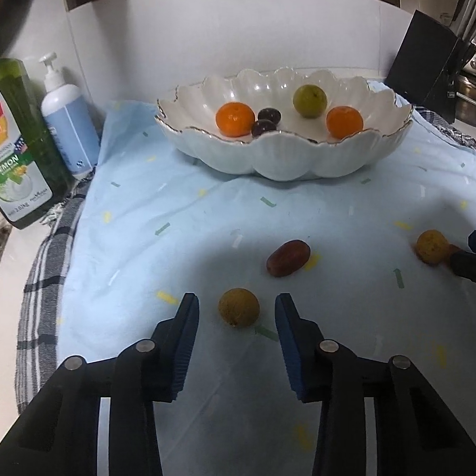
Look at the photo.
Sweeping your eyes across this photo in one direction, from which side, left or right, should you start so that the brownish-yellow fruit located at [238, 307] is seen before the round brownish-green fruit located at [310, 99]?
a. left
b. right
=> a.
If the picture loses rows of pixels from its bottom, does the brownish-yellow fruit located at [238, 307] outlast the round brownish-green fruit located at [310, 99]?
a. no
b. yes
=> a.
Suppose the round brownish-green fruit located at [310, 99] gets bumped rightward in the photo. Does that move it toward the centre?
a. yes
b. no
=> b.
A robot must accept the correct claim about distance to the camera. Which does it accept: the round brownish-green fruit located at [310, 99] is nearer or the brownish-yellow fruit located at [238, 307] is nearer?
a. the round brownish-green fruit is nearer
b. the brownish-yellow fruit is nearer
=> b.
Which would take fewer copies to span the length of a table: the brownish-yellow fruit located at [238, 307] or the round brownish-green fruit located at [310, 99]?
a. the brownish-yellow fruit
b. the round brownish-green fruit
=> b.
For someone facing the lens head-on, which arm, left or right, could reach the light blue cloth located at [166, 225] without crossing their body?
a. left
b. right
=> b.
